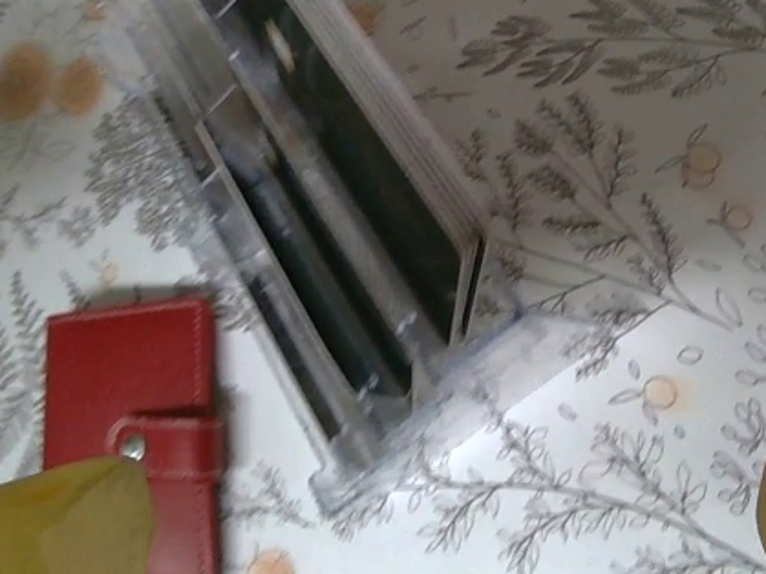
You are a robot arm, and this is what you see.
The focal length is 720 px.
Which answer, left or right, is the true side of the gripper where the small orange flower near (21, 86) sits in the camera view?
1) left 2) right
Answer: 1) left
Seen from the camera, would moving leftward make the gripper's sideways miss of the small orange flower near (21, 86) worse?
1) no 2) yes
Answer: 1) no
